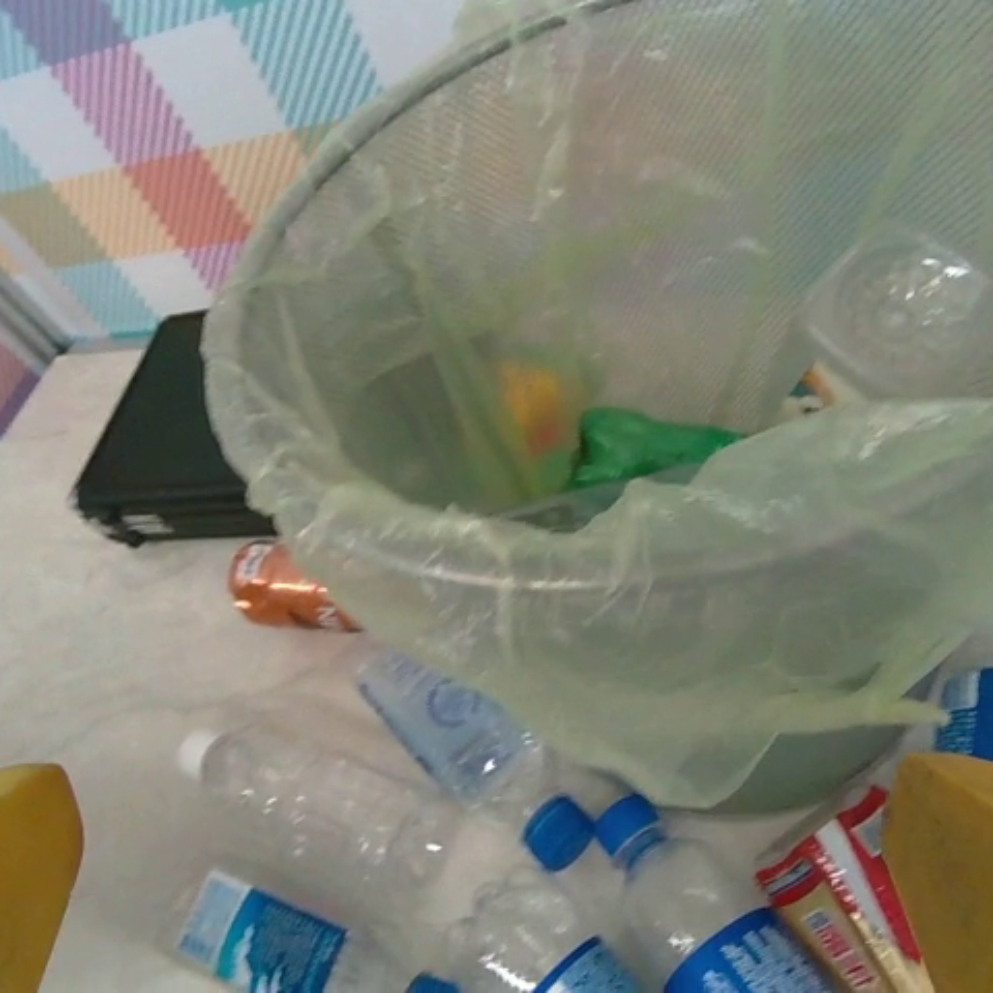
Would shoving the white cap located at (201, 739) rightward bring it closer to the middle of the picture?
yes
Which horizontal direction in the camera image points from the blue-capped bottle located at (704, 929) toward the white cap located at (201, 739): right or left?
left
If the image is read out row by row starting from the top, is the blue-capped bottle located at (704, 929) reached after the white cap located at (201, 739)?
yes
